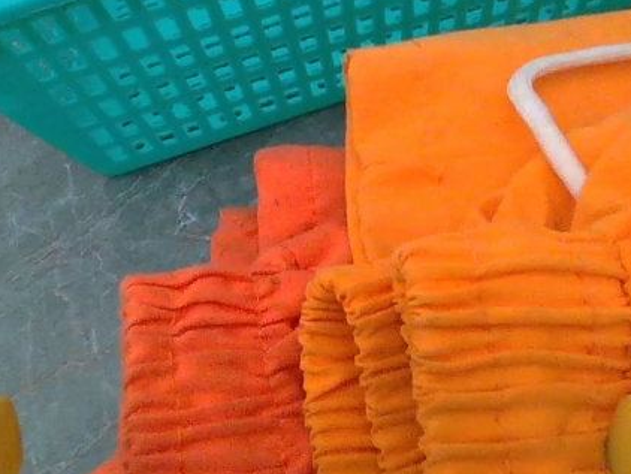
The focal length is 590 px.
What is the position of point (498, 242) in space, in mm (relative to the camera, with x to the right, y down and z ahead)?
(31, 1, 99)

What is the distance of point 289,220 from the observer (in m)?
0.18

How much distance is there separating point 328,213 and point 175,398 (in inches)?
2.92

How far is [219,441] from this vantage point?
0.11 metres

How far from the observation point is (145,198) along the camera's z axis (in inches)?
9.56

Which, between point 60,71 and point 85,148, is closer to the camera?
point 60,71

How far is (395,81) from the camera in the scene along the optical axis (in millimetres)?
149

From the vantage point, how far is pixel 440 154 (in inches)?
5.55

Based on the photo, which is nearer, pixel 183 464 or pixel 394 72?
pixel 183 464

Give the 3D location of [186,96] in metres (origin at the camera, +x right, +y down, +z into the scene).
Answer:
(-0.047, -0.051, 0.208)

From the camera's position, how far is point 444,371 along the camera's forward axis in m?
0.09

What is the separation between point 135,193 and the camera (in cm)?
24.6

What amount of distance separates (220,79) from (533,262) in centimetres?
14.2

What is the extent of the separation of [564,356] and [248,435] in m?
0.06

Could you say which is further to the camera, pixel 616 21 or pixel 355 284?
pixel 616 21

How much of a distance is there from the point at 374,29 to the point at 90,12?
0.09 m

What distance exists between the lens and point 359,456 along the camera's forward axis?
102 millimetres

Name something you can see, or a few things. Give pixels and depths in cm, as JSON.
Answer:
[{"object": "white drawstring", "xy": [549, 133], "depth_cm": 12.1}, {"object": "teal plastic basket", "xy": [275, 2], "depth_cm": 17.7}]
